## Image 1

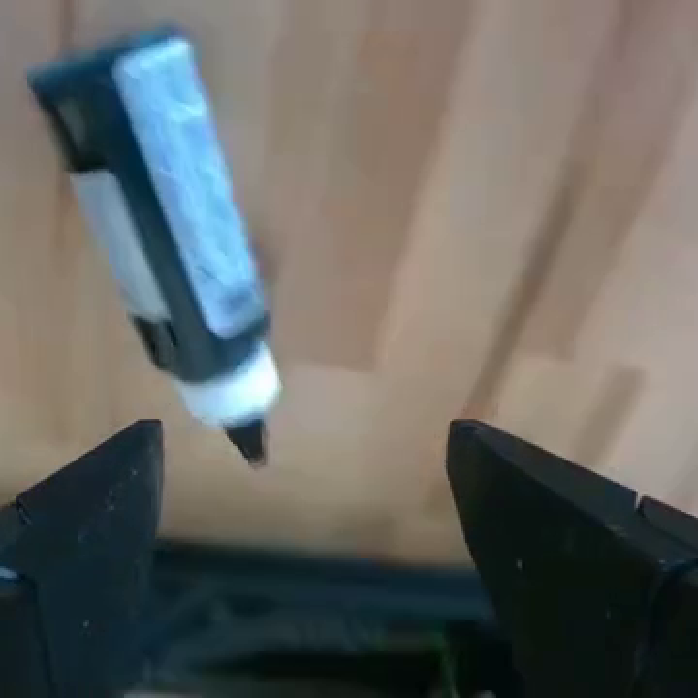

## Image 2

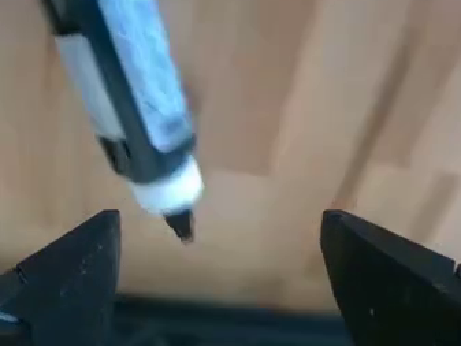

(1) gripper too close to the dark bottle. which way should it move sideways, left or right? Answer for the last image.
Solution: Right
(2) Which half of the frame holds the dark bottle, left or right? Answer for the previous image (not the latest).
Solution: Left
